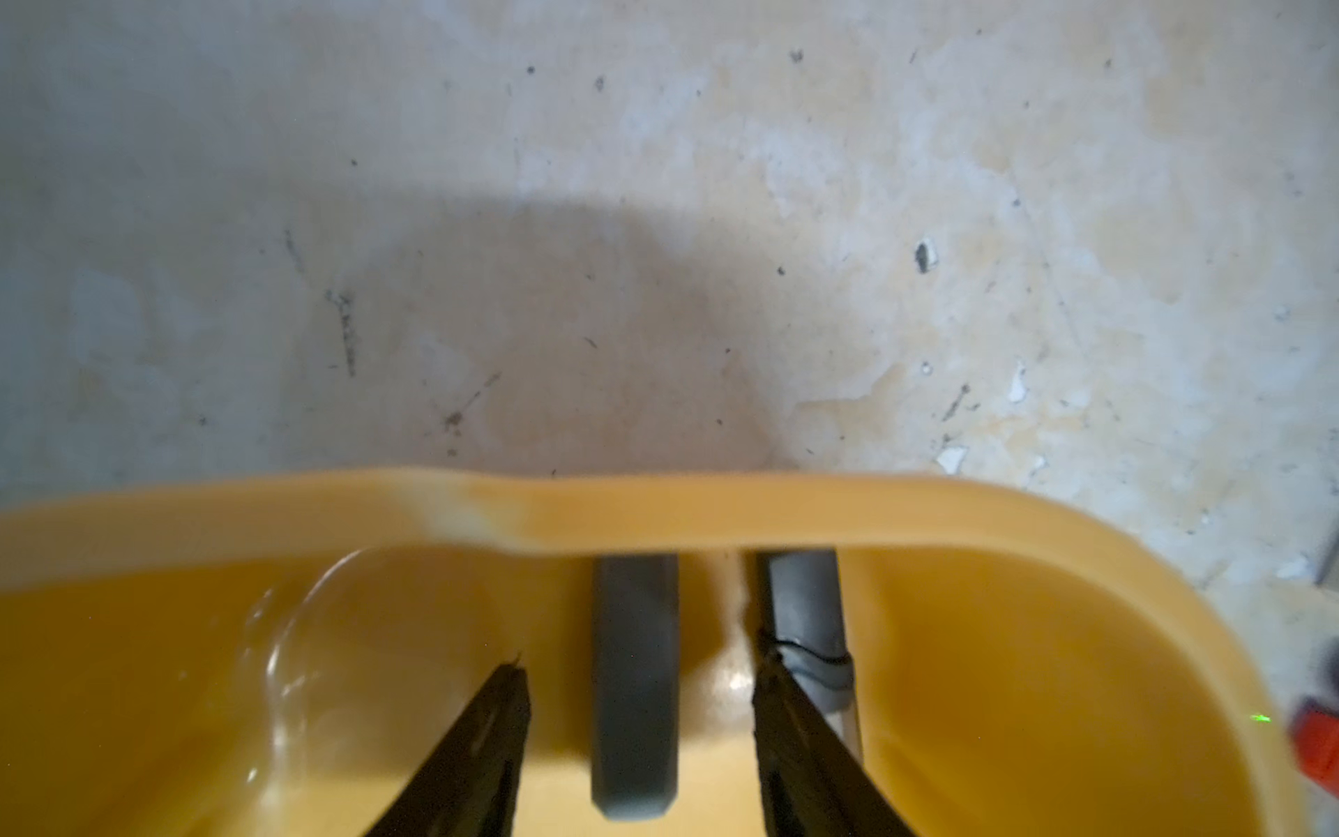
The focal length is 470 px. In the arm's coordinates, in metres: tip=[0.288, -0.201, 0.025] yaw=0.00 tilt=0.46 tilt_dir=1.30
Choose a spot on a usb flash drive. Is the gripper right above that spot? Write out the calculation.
Usb flash drive: pixel (634, 739)
Where the gripper would land: (649, 675)
Offset right in the image ≈ -0.003 m
Offset up in the image ≈ -0.013 m
Image right, in the arm's axes = (cos(yaw), sin(yaw)) = (cos(0.00), sin(0.00)) = (1.000, 0.000)
Image up, in the arm's axes = (-sin(yaw), cos(yaw)) = (0.000, 1.000)
Move = offset right * image right + offset up * image up = -0.003 * (1.000, 0.000) + (-0.013) * (0.000, 1.000) = (-0.003, -0.013) m
New position = tip + move = (0.288, -0.201) + (-0.003, -0.013) = (0.285, -0.214) m
Distance to move = sqrt((-0.003)^2 + (-0.013)^2) = 0.013 m
Lined up (within 0.02 m)? 0.013 < 0.02, so yes
